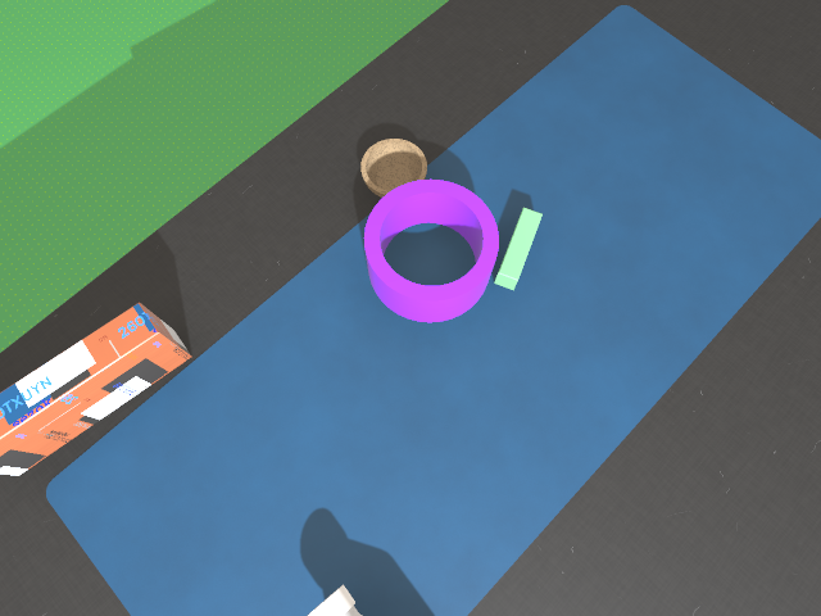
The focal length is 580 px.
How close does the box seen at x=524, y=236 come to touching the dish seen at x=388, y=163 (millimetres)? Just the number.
83
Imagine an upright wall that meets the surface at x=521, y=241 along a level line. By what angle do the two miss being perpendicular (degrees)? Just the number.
0
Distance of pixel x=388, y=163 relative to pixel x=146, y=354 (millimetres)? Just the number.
246
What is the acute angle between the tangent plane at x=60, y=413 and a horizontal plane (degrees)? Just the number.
90
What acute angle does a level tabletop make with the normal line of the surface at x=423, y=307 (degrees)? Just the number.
0
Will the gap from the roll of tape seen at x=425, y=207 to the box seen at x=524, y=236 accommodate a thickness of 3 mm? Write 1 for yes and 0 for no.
1
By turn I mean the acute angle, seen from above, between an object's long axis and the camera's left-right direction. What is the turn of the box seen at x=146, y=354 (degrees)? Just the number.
38
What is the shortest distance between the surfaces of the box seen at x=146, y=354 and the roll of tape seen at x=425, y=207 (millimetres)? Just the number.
148
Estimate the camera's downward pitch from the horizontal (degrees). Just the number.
70
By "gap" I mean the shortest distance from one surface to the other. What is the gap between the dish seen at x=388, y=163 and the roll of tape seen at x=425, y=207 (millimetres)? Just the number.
7
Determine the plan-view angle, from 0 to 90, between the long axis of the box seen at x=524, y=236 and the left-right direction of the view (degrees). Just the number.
68
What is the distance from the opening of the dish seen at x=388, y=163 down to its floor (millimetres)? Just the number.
19
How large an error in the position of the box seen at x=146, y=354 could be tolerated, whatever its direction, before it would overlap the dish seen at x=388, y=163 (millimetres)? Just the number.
189
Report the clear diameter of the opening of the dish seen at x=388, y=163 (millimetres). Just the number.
46
